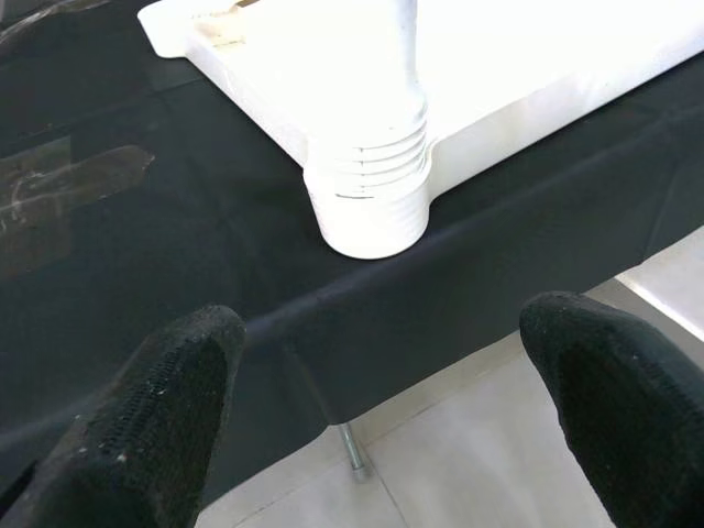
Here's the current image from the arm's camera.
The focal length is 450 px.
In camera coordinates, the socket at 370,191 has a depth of 184 mm.
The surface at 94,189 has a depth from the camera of 287 mm.
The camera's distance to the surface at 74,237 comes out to 256 mm.
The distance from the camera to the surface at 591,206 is 244 mm.
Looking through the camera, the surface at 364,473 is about 877 mm away.
